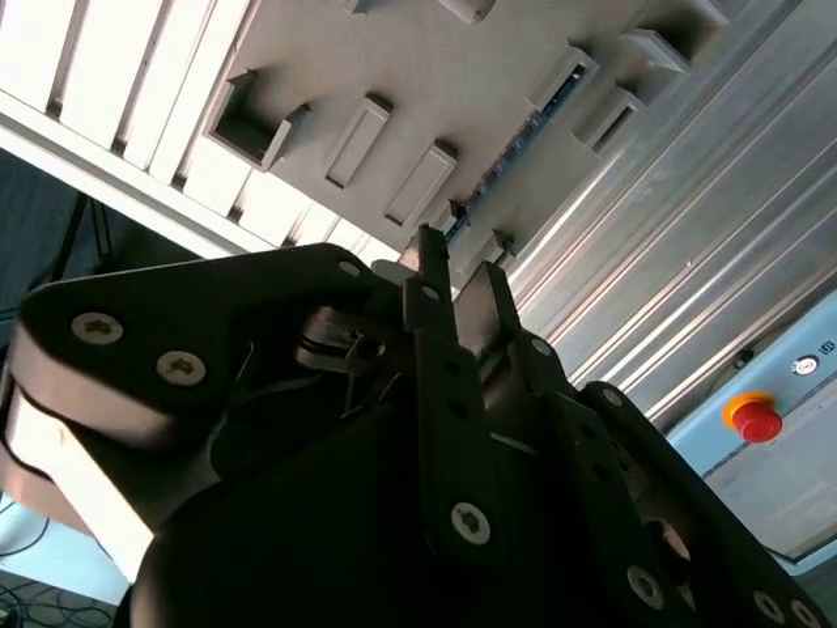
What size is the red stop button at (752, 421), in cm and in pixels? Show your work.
Real span ≈ 3.6 cm
Edges: (752, 391), (752, 442)
Span in pixels = 442 − 391 = 51 px
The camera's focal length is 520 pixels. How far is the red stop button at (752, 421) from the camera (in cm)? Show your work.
Depth = focal length × real span / span in pixels = 520 × 3.6 / 51 = 36.7 cm
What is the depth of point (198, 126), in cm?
31.6
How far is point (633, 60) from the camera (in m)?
0.285
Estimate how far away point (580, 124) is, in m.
0.302
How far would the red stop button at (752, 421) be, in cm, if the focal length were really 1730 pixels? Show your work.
Depth = focal length × real span / span in pixels = 1730 × 3.6 / 51 = 122.1 cm
